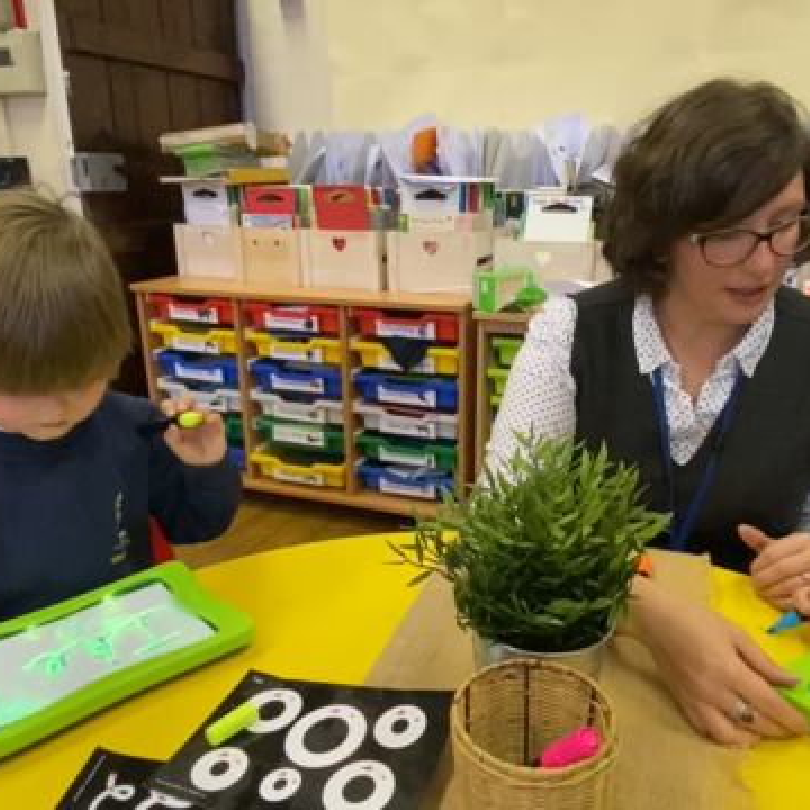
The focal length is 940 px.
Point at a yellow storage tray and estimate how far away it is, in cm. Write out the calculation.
Location: (388, 363)
Edges: (352, 347), (457, 363)
Size in pixels = sqrt((457 - 352)**2 + (363 - 347)**2) = 106 px
Actual size ~ 29.7 cm
Depth = focal length * actual size / size in pixels = 940 * 29.7 / 106 = 263.4 cm
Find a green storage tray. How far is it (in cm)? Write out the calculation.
Location: (408, 453)
Edges: (354, 439), (457, 460)
Size in pixels = sqrt((457 - 354)**2 + (460 - 439)**2) = 105 px
Actual size ~ 30.7 cm
Depth = focal length * actual size / size in pixels = 940 * 30.7 / 105 = 274.8 cm
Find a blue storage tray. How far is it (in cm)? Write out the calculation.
Location: (408, 390)
Edges: (354, 381), (457, 399)
Size in pixels = sqrt((457 - 354)**2 + (399 - 381)**2) = 105 px
Actual size ~ 29.6 cm
Depth = focal length * actual size / size in pixels = 940 * 29.6 / 105 = 265.0 cm
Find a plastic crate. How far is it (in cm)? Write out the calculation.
Location: (406, 325)
Edges: (349, 316), (457, 329)
Size in pixels = sqrt((457 - 349)**2 + (329 - 316)**2) = 109 px
Actual size ~ 30.0 cm
Depth = focal length * actual size / size in pixels = 940 * 30.0 / 109 = 258.7 cm
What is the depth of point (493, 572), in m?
0.96
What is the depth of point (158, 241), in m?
3.14
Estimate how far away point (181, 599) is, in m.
1.21
